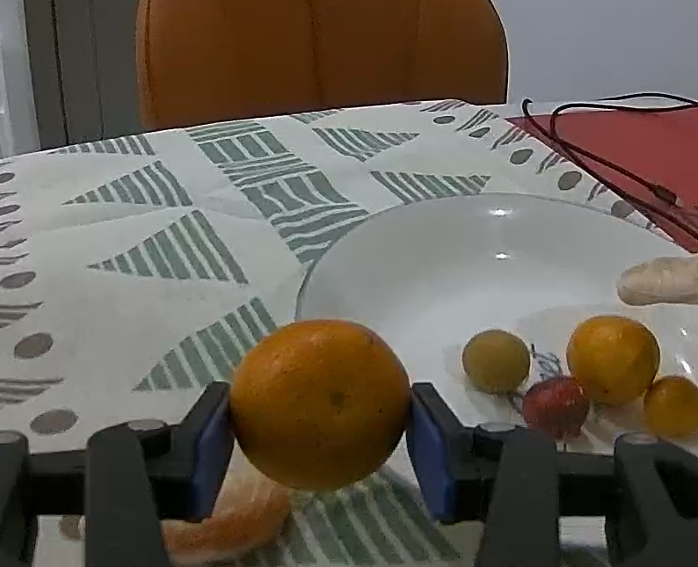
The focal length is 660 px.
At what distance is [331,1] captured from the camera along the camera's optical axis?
733mm

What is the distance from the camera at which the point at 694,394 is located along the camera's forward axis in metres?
0.231

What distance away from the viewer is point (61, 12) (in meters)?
1.374

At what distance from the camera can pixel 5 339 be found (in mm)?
261

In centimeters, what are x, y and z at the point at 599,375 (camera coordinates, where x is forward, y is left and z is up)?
(23.9, -9.7, -3.6)

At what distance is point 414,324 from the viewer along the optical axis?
0.285m

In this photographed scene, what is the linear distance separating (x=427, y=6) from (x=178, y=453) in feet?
2.503

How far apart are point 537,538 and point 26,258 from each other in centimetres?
30.5

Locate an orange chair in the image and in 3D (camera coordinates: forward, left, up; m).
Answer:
[319,17], at (0.735, 0.034, 0.317)

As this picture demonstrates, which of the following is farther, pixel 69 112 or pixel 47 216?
pixel 69 112

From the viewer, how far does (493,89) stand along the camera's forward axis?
0.791 meters

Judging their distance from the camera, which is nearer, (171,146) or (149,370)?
(149,370)

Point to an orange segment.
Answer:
[227,522]

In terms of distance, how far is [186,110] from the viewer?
606 millimetres

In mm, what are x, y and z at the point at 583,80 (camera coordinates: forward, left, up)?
(1059, -415, 351)

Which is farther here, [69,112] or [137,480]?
[69,112]

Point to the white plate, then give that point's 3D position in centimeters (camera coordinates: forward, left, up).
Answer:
(420, 245), at (30.2, -3.3, 1.7)

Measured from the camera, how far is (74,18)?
1394mm

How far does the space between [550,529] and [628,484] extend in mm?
18

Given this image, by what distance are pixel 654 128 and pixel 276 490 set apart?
0.522m

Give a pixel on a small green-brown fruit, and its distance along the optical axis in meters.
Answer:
[497, 361], 0.249 meters
